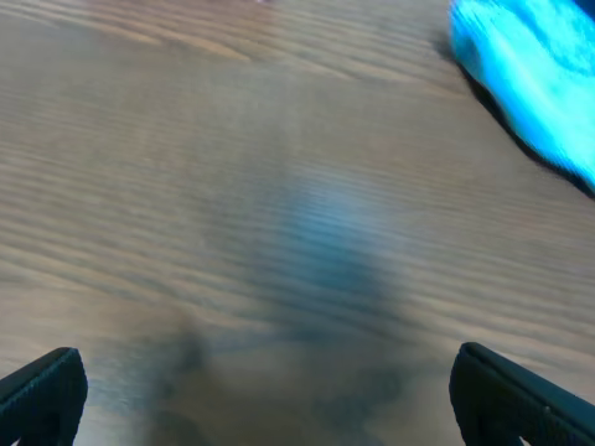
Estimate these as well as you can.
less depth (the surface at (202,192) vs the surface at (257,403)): The surface at (257,403).
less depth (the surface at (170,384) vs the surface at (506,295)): The surface at (170,384).
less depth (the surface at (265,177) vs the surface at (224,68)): The surface at (265,177).
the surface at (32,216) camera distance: 0.19 meters.
